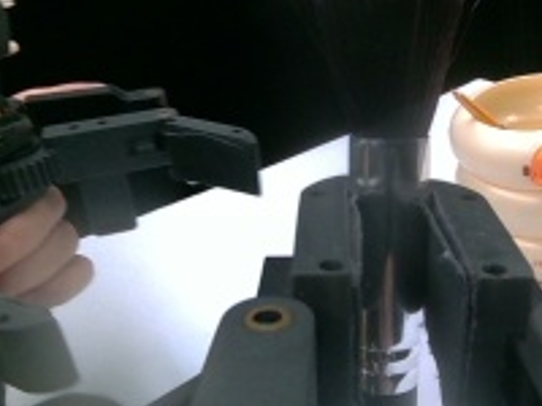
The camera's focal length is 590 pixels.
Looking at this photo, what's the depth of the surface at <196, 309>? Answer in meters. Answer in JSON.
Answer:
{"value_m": 0.412}
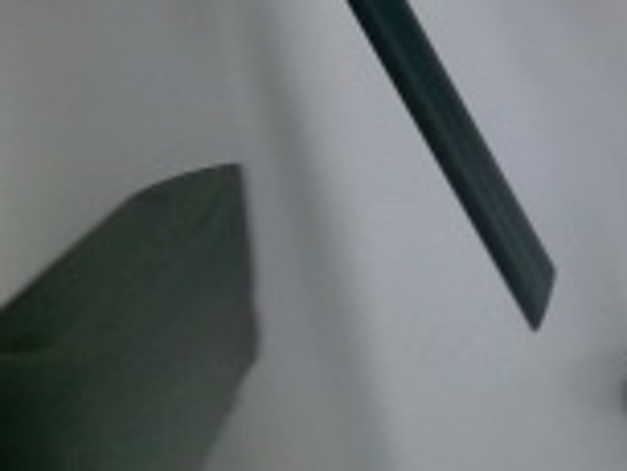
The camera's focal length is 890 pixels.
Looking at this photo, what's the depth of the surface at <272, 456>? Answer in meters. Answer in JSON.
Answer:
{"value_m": 0.186}
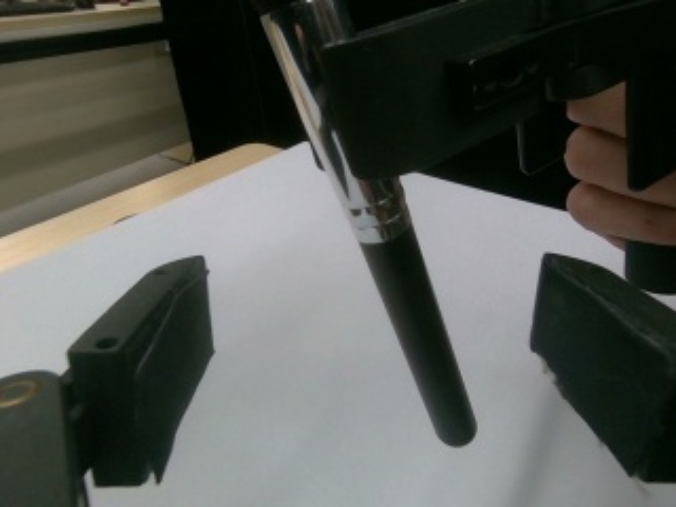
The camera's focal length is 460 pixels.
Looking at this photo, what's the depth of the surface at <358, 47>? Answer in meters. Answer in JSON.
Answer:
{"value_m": 0.070}
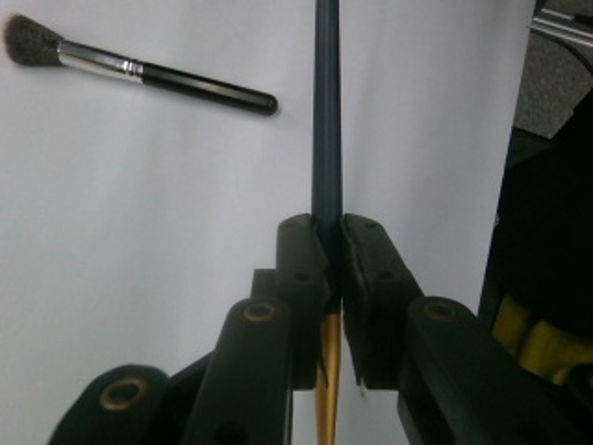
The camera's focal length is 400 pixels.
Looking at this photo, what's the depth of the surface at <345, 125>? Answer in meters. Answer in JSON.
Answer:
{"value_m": 0.229}
